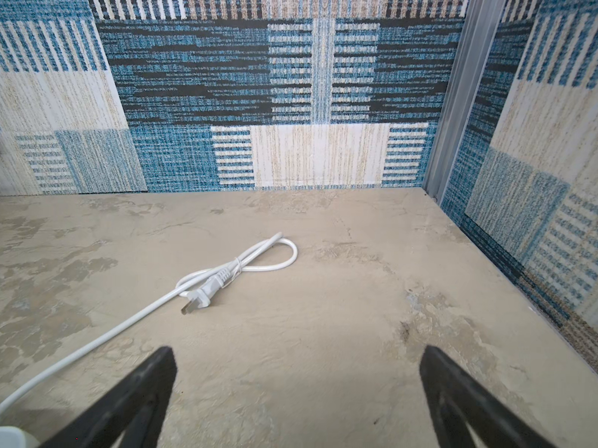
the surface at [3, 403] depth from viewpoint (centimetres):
18.8
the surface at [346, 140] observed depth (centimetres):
47.0
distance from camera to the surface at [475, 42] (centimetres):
37.9
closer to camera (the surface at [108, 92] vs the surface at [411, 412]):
surface at [411, 412]
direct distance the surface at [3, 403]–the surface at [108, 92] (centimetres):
40.9
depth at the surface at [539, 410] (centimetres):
19.0
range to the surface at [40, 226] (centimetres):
38.3
